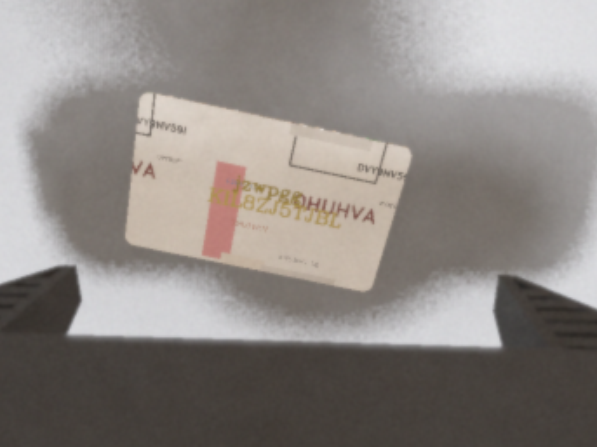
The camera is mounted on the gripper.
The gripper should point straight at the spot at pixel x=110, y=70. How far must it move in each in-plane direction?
left: 0.058 m, then up: 0.028 m

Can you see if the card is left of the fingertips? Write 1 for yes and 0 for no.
1

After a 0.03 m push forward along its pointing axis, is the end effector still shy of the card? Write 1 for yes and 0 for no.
1

